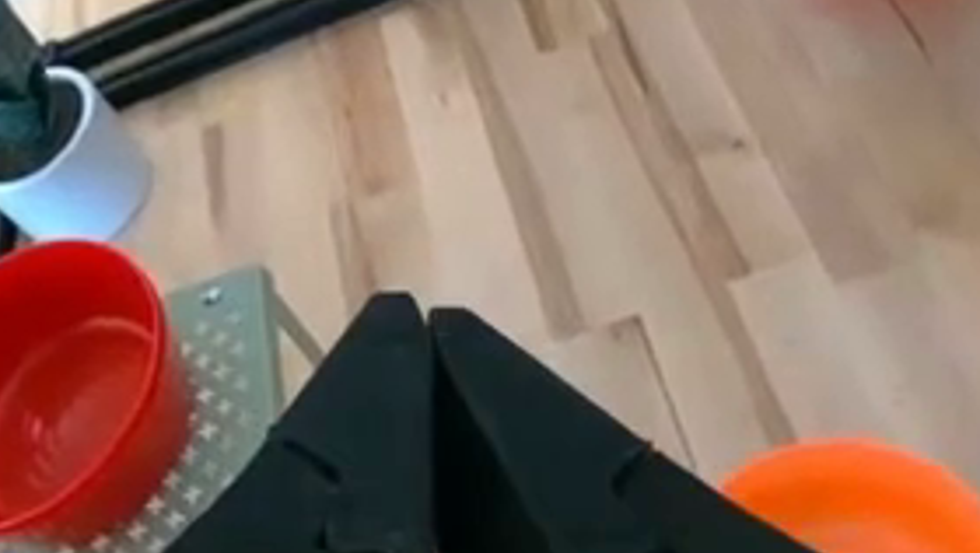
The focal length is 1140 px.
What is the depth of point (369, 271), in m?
0.64
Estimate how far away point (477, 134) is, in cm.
66.6
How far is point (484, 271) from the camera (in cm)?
60.7
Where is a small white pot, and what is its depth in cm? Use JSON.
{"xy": [71, 201], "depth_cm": 70.5}
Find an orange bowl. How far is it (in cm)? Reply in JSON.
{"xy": [852, 495], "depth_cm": 44.9}
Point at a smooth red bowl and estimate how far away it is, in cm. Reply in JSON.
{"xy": [33, 435], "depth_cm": 47.0}
